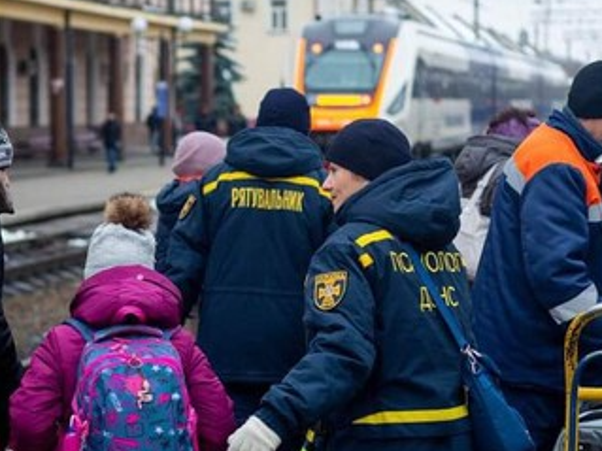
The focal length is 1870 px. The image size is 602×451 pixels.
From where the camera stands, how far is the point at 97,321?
15.8 feet

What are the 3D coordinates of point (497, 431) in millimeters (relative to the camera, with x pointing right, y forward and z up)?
(529, 5034, -554)

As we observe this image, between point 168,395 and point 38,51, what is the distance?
47418mm

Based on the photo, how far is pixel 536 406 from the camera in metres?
5.96

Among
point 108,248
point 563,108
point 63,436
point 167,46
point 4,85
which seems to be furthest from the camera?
point 167,46

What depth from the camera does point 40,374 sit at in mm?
4771

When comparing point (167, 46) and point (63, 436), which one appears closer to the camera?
point (63, 436)

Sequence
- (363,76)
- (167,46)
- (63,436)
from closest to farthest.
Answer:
(63,436)
(363,76)
(167,46)

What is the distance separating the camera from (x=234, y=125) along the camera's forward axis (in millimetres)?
54652

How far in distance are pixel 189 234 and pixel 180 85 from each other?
192 feet

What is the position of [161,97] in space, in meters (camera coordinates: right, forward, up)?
(-3.84, 51.64, 3.53)

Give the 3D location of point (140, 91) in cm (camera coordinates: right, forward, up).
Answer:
(-504, 5904, 421)

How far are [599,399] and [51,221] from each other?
25.8 m

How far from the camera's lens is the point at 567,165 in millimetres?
5879

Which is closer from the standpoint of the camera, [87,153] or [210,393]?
[210,393]

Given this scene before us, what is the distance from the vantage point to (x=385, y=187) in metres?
5.11

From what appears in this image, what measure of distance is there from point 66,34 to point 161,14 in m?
9.17

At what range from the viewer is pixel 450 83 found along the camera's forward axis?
43707mm

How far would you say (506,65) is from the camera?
5780 centimetres

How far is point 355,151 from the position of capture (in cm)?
516

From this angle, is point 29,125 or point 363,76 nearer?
point 363,76

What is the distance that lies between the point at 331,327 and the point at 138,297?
501 millimetres

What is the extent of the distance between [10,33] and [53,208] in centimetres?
1834
